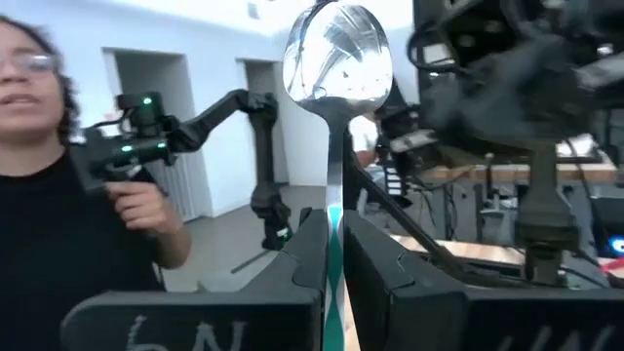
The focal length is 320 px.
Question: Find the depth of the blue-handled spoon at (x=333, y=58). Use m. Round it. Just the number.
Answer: 0.1

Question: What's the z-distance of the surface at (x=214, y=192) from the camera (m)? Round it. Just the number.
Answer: 3.9

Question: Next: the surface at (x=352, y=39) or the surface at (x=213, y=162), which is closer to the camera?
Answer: surface at (x=352, y=39)

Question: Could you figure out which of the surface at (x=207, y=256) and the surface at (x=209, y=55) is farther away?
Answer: surface at (x=209, y=55)

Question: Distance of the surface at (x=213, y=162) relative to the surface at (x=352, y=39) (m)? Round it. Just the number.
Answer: 4.0

